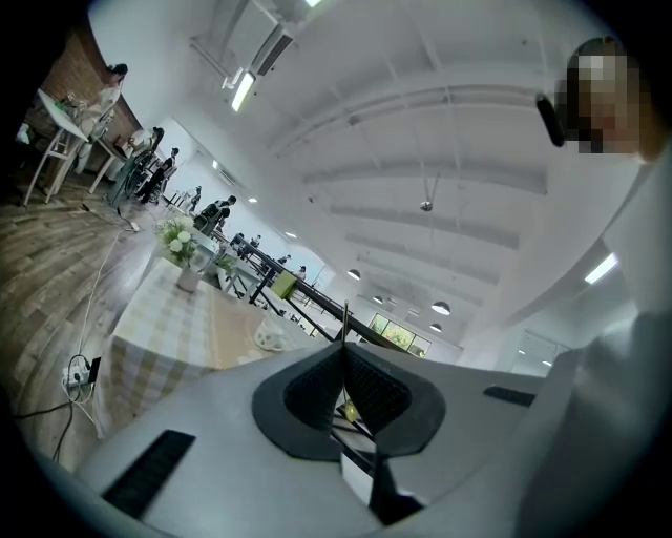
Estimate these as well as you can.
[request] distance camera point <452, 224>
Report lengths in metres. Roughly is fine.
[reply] About 2.49 m.
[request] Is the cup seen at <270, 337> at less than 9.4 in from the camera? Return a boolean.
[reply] False
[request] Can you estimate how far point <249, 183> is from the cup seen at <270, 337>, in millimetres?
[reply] I get 3984 mm.
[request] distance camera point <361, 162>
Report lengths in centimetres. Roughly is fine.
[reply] It's about 254 cm away.
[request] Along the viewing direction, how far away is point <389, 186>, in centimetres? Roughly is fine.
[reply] Maybe 270 cm.
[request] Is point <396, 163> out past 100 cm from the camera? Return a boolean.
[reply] True
